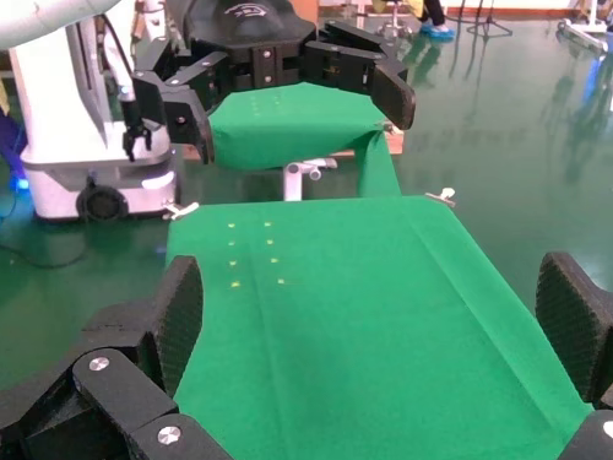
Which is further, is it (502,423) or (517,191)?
(517,191)

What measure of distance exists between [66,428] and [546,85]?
135.95 inches

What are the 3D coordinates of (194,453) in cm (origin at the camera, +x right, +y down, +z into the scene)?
(-1.7, 3.3, 8.0)

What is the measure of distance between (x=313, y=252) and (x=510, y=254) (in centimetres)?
105.9

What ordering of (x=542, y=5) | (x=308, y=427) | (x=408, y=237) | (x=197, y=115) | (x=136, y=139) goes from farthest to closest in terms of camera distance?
(x=542, y=5)
(x=136, y=139)
(x=408, y=237)
(x=308, y=427)
(x=197, y=115)

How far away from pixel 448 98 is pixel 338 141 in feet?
5.948

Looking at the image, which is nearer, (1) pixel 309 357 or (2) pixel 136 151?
(1) pixel 309 357

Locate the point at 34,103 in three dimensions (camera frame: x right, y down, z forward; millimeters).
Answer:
(-806, -376, 1639)

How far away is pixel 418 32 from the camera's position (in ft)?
13.320

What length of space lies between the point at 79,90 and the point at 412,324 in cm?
134.1

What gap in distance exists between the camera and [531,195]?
2062 millimetres

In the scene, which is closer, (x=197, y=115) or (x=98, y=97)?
(x=197, y=115)

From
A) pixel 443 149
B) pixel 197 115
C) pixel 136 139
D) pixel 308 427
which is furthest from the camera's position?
pixel 443 149

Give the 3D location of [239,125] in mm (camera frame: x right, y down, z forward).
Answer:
(-158, -250, 1299)

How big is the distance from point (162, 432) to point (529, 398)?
2.199 feet

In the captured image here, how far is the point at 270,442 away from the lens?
1.983 ft

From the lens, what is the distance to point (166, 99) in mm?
244

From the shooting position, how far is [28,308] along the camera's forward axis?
1454 mm

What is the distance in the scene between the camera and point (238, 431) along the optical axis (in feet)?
2.019

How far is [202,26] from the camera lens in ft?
1.002

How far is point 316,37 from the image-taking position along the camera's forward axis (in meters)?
0.313

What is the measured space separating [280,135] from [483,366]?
0.806 meters

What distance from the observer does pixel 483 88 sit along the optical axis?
3.060 m
